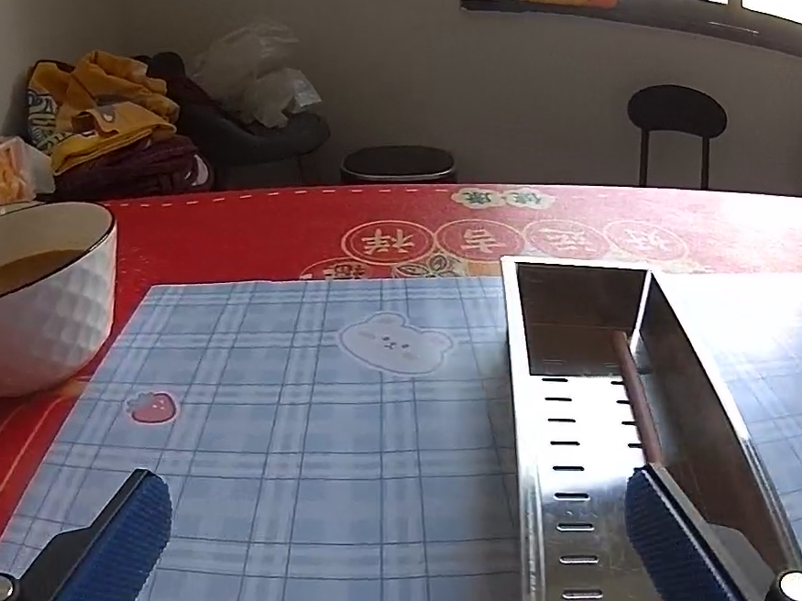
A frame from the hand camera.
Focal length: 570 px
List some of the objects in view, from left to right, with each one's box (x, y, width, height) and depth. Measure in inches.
yellow cloth: [28, 51, 151, 123], 31.1 in
black round stool: [341, 145, 115, 39], 43.7 in
black chair: [627, 84, 101, 106], 44.3 in

